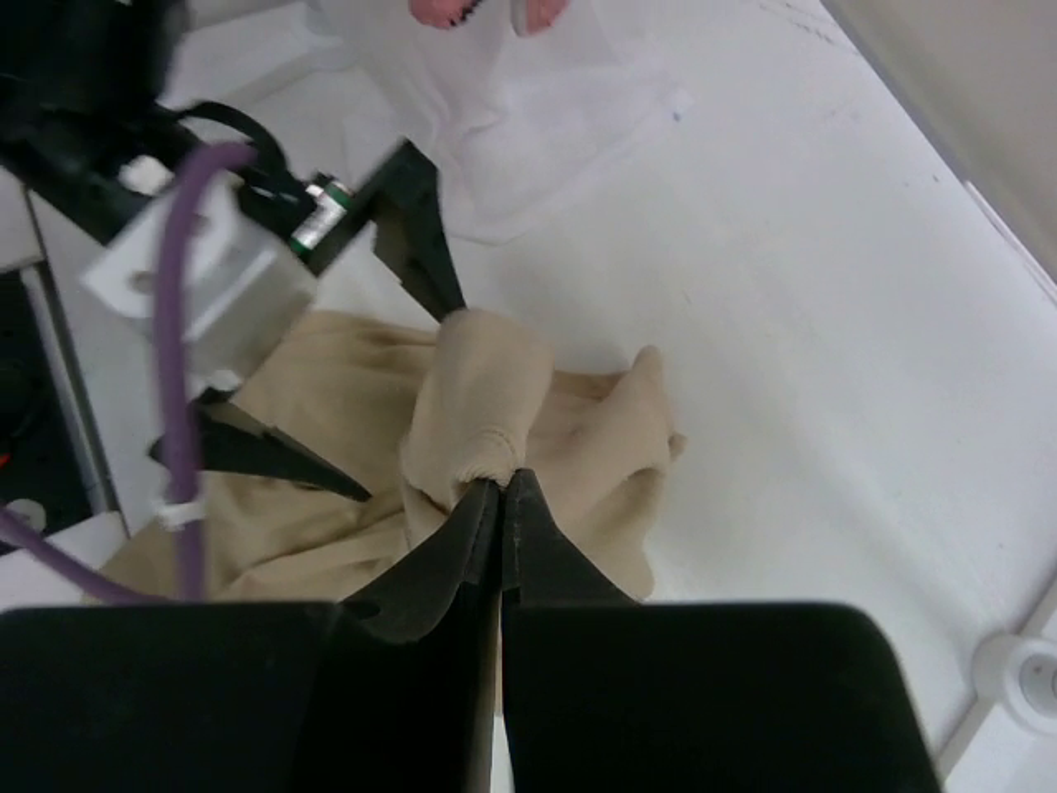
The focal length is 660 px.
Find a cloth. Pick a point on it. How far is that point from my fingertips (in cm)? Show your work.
Where the fingertips would meet: at (508, 485), depth ~ 14.9 cm
Cloth: at (522, 123), depth ~ 53.6 cm
Forward = object depth - fingertip depth = 53.6 - 14.9 = 38.7 cm
Right of the fingertips ~ -0.2 cm
Down from the fingertips ~ -24.8 cm
Distance = sqrt(forward**2 + right**2 + down**2) = sqrt(38.7**2 + (-0.2)**2 + (-24.8)**2) = 46.0 cm
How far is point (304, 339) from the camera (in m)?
0.46
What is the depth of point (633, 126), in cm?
54.2
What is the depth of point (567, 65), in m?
0.56
